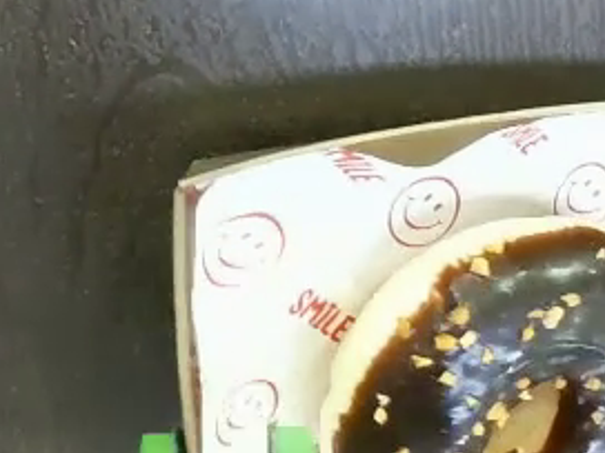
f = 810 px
Prompt: what is distance of point (557,125) to the camera
Response: 17.3cm

Prompt: Distance between point (603,180) and point (403,347) please
Response: 6.6cm

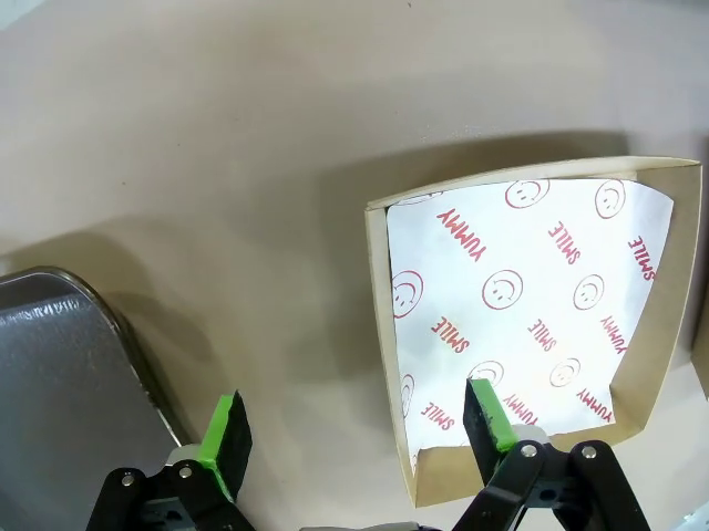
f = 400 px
Prompt: what is distance of point (577,162) to the camera
Response: 11.9cm

Prompt: Distance between point (156,445) and point (454,398) please
Response: 14.9cm

